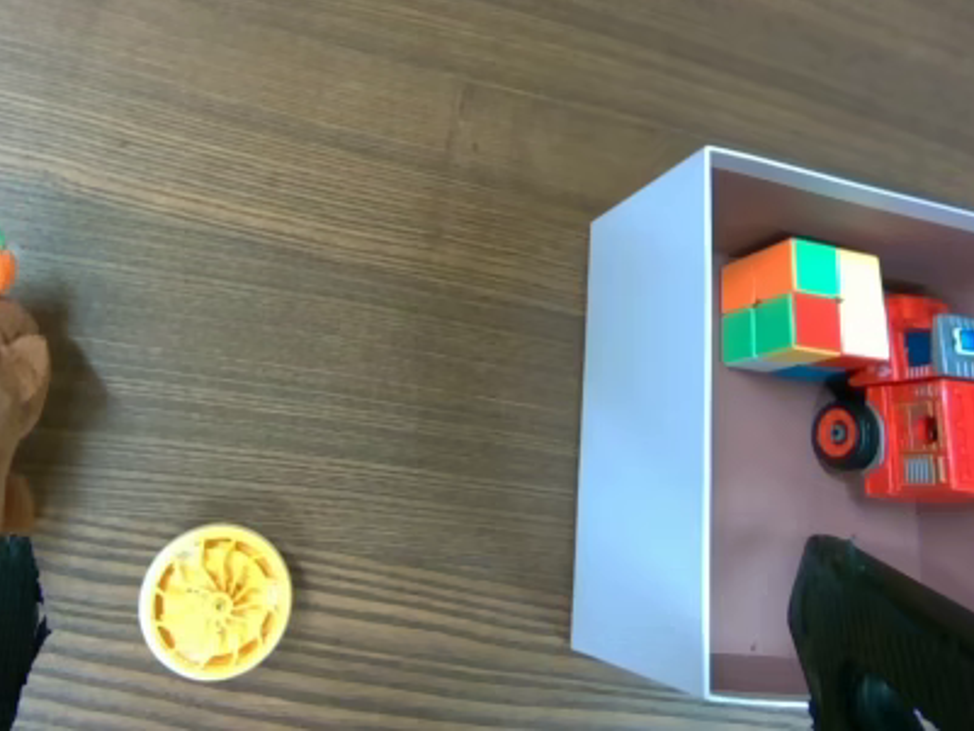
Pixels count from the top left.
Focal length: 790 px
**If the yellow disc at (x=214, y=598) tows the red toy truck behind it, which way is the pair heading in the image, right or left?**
left

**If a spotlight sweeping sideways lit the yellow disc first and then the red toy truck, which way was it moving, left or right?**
right

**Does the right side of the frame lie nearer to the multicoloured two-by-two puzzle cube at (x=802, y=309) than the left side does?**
yes

